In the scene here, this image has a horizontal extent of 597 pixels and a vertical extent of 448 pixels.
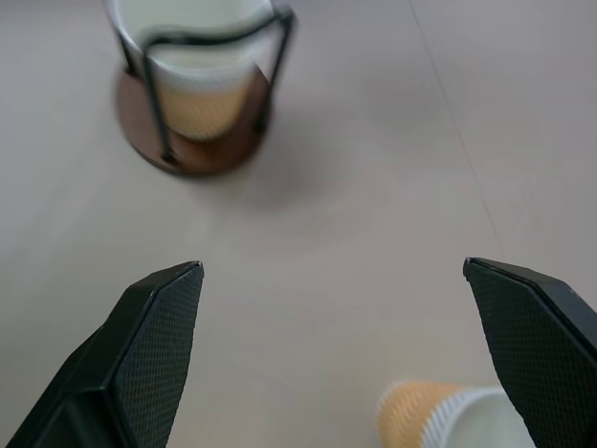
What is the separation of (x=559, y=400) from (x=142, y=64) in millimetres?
198

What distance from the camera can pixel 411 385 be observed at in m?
0.24

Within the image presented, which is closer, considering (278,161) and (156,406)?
(156,406)

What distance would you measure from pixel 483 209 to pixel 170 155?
240 millimetres

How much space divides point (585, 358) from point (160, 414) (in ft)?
0.25

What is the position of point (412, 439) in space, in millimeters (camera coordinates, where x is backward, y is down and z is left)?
(-199, 115, -61)

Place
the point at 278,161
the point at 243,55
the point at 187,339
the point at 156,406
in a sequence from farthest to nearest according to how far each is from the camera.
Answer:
the point at 278,161
the point at 243,55
the point at 187,339
the point at 156,406

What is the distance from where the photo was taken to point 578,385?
0.206 feet

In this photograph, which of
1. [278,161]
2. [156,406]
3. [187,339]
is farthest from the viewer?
[278,161]

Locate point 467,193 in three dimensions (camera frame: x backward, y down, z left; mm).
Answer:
(-300, -24, -134)

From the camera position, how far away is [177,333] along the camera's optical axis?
82 millimetres

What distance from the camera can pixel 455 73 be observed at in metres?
0.32

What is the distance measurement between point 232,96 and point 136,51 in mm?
59

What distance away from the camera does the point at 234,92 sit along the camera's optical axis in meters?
0.22

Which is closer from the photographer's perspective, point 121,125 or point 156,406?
point 156,406

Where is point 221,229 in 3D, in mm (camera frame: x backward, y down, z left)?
(-242, 3, 49)

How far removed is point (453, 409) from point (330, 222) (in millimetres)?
132

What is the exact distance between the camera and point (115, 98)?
240 millimetres

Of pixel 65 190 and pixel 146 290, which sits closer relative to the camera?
pixel 146 290

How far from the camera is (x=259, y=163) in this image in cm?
25.7

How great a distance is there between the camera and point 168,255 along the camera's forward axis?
0.753 ft

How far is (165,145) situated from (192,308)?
0.16 metres

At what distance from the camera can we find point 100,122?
0.770 feet
